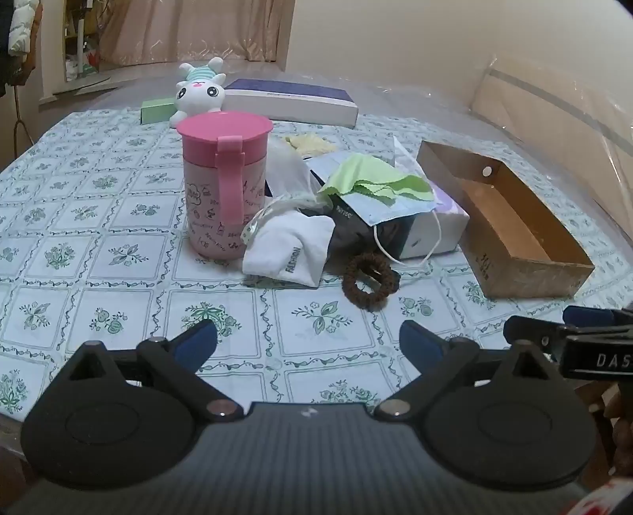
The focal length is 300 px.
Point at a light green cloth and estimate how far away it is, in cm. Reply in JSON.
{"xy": [363, 174], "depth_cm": 33.0}
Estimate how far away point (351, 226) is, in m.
0.291
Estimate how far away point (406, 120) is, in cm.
85.5
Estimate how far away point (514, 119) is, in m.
1.252
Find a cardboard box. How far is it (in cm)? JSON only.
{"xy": [528, 263], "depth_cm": 27.4}
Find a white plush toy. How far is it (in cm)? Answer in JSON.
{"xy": [201, 93], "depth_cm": 56.2}
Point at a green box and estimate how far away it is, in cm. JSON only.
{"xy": [154, 111], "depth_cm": 58.9}
